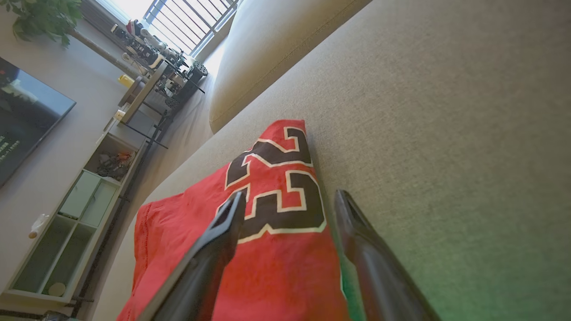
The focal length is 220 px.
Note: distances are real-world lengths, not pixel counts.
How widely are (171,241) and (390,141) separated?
0.597 feet

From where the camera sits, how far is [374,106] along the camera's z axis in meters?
0.169

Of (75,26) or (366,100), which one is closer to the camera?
(366,100)

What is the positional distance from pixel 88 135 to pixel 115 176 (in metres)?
0.613

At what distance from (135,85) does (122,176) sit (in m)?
1.122

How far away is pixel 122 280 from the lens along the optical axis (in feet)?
1.179

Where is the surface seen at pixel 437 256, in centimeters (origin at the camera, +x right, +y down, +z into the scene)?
(7.1, 4.6, 10.2)

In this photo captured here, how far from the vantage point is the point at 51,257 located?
159.7 centimetres

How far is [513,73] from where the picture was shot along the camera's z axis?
0.376 feet

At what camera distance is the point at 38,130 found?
6.366 ft

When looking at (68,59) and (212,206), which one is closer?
(212,206)

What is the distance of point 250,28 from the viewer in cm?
72.4

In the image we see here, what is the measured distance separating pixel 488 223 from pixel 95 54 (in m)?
4.004

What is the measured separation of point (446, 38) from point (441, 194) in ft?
0.390

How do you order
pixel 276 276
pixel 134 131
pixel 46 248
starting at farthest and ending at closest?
1. pixel 134 131
2. pixel 46 248
3. pixel 276 276

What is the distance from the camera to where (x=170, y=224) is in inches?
7.61

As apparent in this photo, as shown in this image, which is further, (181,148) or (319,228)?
(181,148)

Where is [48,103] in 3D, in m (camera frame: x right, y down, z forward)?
(-2.397, -0.567, 2.114)

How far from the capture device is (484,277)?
3.48 inches

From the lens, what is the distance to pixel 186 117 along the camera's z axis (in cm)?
238.2

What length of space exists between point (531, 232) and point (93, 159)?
296.2 cm

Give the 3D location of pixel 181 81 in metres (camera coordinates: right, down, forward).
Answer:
(-1.287, -0.959, 2.715)

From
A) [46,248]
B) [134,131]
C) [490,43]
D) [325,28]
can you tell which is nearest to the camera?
[490,43]
